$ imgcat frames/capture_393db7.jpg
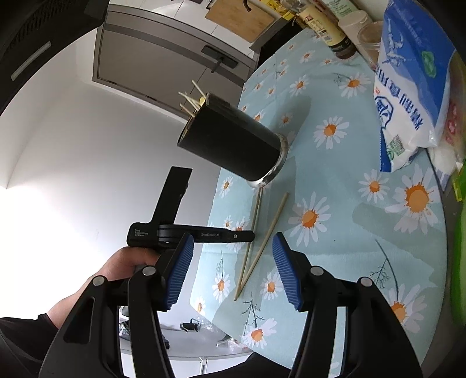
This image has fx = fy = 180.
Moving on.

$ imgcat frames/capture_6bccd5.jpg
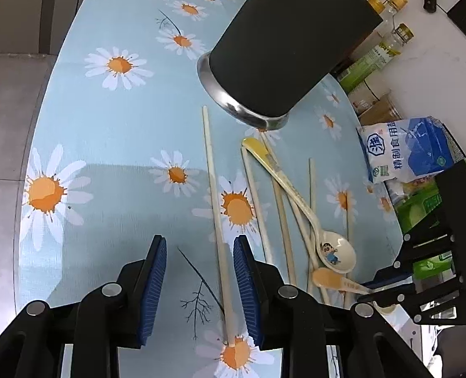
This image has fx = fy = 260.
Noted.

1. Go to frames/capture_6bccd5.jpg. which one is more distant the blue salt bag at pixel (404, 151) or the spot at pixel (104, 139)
In terms of distance to the camera, between the blue salt bag at pixel (404, 151) and the spot at pixel (104, 139) the larger belongs to the blue salt bag at pixel (404, 151).
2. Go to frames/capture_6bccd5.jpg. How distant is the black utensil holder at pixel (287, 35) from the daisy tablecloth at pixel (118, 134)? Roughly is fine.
A string stretched from the daisy tablecloth at pixel (118, 134) to the black utensil holder at pixel (287, 35) would measure 15 cm.
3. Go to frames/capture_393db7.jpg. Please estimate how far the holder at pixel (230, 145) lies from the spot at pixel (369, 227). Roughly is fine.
Measured in 3D, the distance from the holder at pixel (230, 145) to the spot at pixel (369, 227) is 22 cm.
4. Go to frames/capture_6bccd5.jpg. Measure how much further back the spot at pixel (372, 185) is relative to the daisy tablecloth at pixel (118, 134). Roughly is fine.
The spot at pixel (372, 185) is farther from the camera than the daisy tablecloth at pixel (118, 134) by 19 cm.
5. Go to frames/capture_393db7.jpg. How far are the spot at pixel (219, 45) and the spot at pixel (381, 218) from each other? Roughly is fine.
A string stretched from the spot at pixel (219, 45) to the spot at pixel (381, 218) would measure 134 cm.
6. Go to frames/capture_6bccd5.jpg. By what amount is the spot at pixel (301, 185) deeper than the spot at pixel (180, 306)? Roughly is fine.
The distance from the camera to the spot at pixel (301, 185) exceeds that to the spot at pixel (180, 306) by 11 cm.
